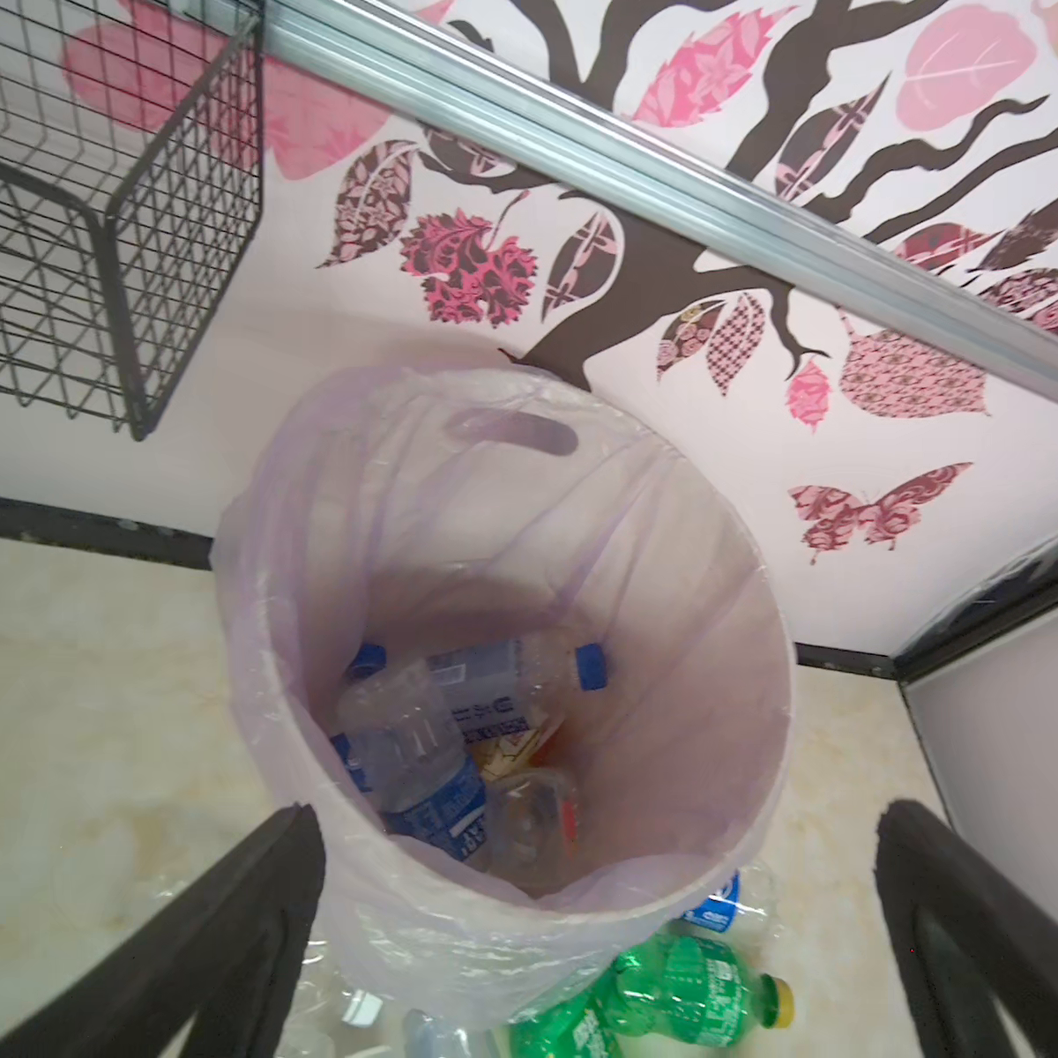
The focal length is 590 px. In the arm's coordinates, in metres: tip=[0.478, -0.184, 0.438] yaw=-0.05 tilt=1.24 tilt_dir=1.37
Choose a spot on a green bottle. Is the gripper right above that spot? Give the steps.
Green bottle: at (681, 989)
Going straight down, the gripper lands at: (395, 975)
Error right in the image ≈ 0.237 m
Error up in the image ≈ 0.020 m (measured parallel to the ground, though from here the point appears below the landing spot)
Image right, in the arm's axes = (cos(yaw), sin(yaw)) = (cos(-0.05), sin(-0.05)) = (0.999, -0.050)
Image up, in the arm's axes = (-sin(yaw), cos(yaw)) = (0.050, 0.999)
Move = error right · image right + error up · image up = 0.237 · (0.999, -0.050) + 0.020 · (0.050, 0.999) = (0.238, 0.008) m
New position = tip + move = (0.478, -0.184) + (0.238, 0.008) = (0.716, -0.176) m
Distance to move = √(0.238² + 0.008²) = 0.238 m
Lined up (within 0.02 m)? 0.238 ≥ 0.02, so no
